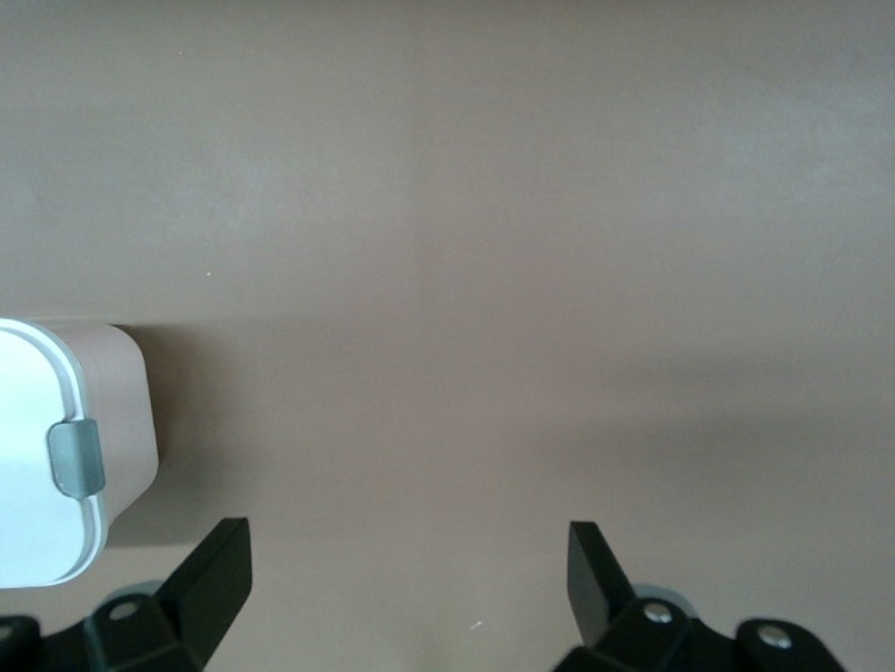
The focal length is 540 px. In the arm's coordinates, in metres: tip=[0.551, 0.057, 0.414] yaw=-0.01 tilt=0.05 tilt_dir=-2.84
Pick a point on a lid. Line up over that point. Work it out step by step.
Lid: at (51, 458)
Spot straight below the gripper: (455, 343)
Offset right in the image ≈ -0.327 m
Offset up in the image ≈ -0.070 m
Image right, in the arm's axes = (cos(yaw), sin(yaw)) = (cos(-0.01), sin(-0.01)) = (1.000, -0.010)
Image up, in the arm's axes = (-sin(yaw), cos(yaw)) = (0.010, 1.000)
Move = offset right × image right + offset up × image up = -0.327 × (1.000, -0.010) + (-0.070) × (0.010, 1.000) = (-0.328, -0.067) m
Target = tip + move = (0.551, 0.057) + (-0.328, -0.067) = (0.223, -0.010) m
Distance to move = √((-0.328)² + (-0.067)²) = 0.335 m
Lined up before moving (within 0.02 m)? 0.335 ≥ 0.02, so no
